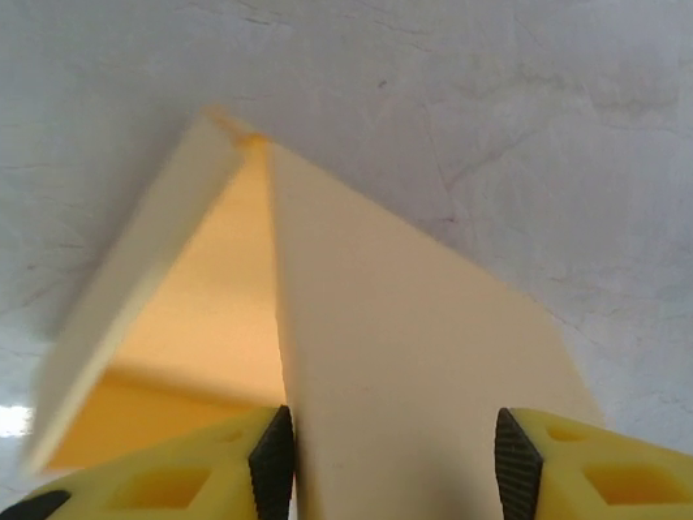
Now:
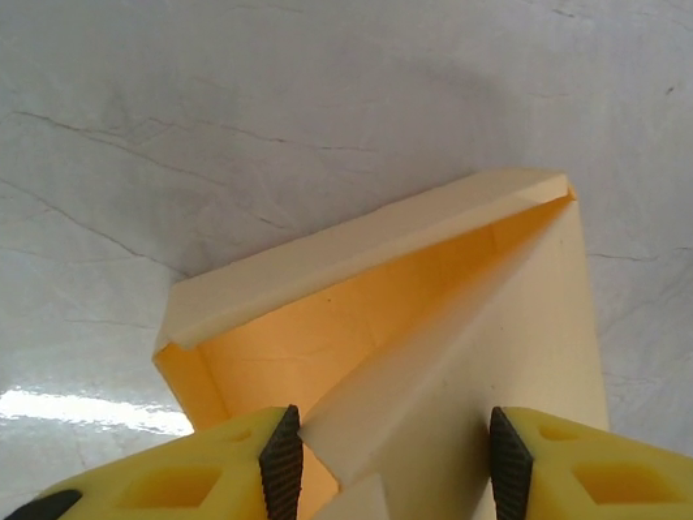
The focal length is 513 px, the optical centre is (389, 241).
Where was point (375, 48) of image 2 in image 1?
[50, 68]
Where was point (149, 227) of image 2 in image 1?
out of view
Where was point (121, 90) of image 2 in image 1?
out of view
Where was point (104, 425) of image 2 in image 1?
out of view
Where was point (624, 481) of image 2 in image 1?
on the gripper
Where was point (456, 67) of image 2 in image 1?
[147, 79]
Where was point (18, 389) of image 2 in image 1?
out of view
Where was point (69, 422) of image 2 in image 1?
out of view
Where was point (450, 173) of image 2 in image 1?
[158, 179]
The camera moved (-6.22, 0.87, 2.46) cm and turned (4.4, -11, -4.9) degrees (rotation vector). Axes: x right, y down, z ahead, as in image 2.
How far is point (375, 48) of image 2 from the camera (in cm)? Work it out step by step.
Same point in image 1: (50, 68)
Lens distortion: small
Corrected for the turn = (50, 68) rotated by (-4.4, 11, 4.9) degrees = (195, 104)
Parallax in x = 195 - 375 = -180 px
Pixels from centre = 195 - 389 = -194 px
Depth = (focal length * move right - pixels from centre * move ahead) / parallax = (513 * (-6.22) - (-194) * 2.46) / (-180) = (-3190.86 - (-477.24)) / (-180) = -2713.62 / (-180) = 15.1 cm
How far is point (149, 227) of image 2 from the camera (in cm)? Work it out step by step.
Same point in image 1: out of view, so can't triangulate
Depth by eye ≈ 13.4 cm
